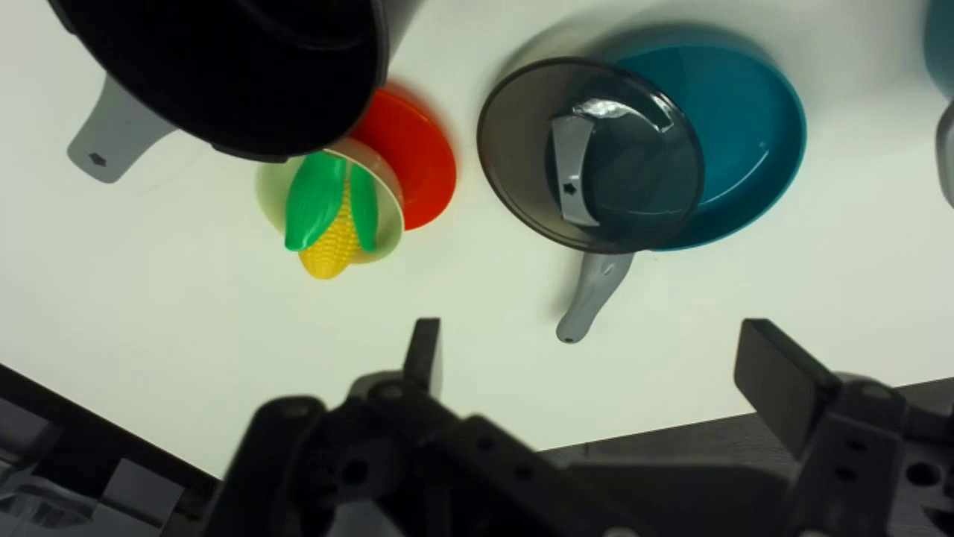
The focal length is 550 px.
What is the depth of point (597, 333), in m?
0.388
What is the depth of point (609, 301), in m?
0.366
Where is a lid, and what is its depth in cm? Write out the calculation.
Pixel: (587, 144)
Endpoints: (482, 112), (698, 200)
Size in the image = √((698 - 482)² + (200 - 112)²) = 233 px
True size ≈ 11.5 cm
Distance from the camera = focal length × true size / size in the image = 550 × 11.5 / 233 = 27.1 cm
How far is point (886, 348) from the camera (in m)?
0.360
